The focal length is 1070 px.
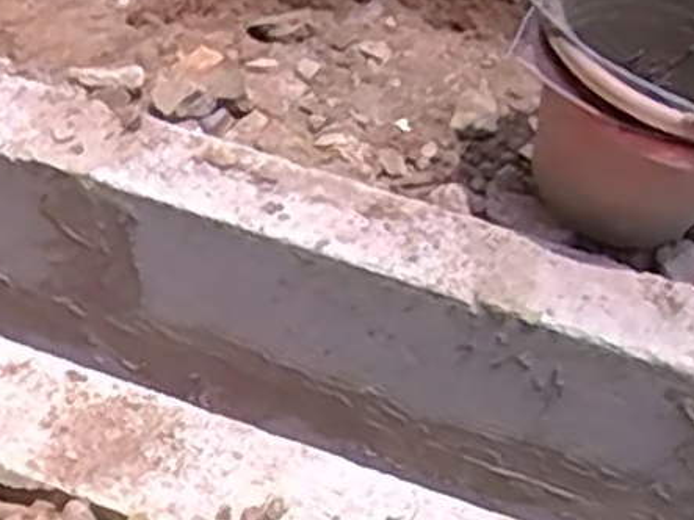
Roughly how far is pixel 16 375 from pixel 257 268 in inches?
9.80

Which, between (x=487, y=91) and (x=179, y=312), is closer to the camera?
(x=179, y=312)

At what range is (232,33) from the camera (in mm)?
1180

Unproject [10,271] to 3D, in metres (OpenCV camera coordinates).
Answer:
(-0.337, 0.012, 1.073)

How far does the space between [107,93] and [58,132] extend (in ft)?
0.323

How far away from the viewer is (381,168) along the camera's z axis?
101.7cm

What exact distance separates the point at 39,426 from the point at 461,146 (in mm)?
512

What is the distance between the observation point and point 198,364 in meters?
1.061

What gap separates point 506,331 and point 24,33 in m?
0.914

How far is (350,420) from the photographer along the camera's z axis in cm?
103.0

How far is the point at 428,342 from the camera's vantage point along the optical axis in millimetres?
921

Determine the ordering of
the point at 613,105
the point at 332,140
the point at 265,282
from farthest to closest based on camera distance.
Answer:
the point at 332,140 > the point at 265,282 > the point at 613,105

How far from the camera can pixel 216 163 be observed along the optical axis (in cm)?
96.4

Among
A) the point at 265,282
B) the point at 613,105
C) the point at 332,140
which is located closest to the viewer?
the point at 613,105

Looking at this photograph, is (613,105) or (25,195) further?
(25,195)

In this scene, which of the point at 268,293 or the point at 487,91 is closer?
the point at 268,293

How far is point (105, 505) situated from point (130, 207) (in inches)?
12.64

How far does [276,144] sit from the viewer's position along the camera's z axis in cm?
102.2

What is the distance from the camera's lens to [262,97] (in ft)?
3.533

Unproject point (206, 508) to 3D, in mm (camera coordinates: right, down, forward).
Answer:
(-93, 164, 703)

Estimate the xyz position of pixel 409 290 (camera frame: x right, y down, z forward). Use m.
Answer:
(0.053, 0.026, 0.897)

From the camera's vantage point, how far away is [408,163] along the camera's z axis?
1031mm

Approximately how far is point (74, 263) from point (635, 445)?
0.547 metres
